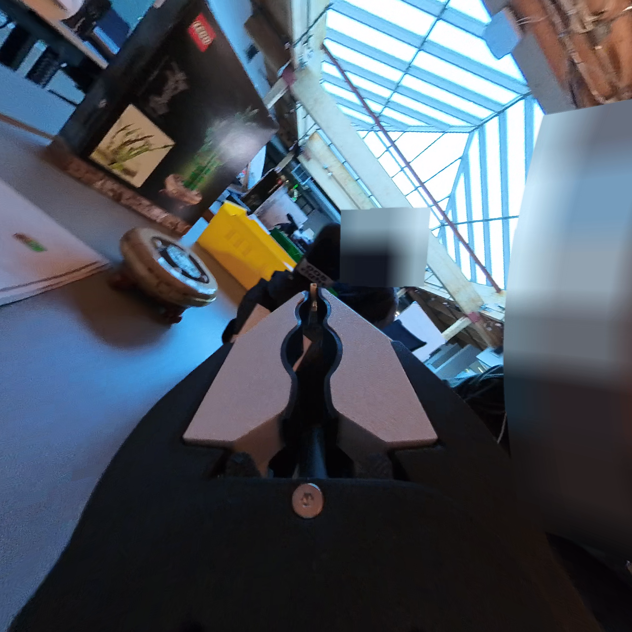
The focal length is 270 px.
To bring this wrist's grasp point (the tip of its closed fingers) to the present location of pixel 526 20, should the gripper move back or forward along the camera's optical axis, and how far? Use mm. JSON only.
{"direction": "forward", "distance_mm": 1588}

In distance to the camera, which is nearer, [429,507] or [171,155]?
[429,507]

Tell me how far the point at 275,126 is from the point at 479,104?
6.231 m

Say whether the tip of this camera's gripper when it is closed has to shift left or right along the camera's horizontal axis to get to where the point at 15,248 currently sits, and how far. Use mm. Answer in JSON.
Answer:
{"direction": "left", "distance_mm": 226}

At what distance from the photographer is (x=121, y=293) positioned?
0.844ft

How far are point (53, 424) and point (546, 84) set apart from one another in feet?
10.148

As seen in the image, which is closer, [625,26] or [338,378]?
[338,378]

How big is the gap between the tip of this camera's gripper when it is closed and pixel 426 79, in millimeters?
6750

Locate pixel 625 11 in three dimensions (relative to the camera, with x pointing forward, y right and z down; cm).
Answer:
(171.6, 200.6, -197.2)

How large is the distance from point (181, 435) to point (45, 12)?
0.455 metres

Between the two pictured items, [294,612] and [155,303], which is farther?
[155,303]

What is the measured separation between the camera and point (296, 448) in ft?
0.999

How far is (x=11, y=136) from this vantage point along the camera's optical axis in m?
0.299

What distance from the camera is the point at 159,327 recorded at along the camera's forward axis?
26.7 cm

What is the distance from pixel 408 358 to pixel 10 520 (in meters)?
0.173

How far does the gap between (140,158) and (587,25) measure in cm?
293.6

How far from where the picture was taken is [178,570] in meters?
0.042

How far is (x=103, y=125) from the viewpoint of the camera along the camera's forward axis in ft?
1.052

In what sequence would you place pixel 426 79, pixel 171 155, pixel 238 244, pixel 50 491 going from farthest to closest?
pixel 426 79 > pixel 238 244 > pixel 171 155 > pixel 50 491

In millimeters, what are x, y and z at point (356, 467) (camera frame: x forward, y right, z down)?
(75, 12, 43)

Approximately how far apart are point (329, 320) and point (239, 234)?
1.590 ft

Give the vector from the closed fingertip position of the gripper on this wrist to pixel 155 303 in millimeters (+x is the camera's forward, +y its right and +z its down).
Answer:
(137, -174, 1)

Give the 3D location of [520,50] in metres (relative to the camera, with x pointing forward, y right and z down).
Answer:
(1.901, 1.464, -1.901)

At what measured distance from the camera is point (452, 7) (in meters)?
3.632

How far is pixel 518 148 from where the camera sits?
4596 millimetres

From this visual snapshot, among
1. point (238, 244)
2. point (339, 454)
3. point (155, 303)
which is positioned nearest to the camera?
point (155, 303)

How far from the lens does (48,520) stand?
11.8cm
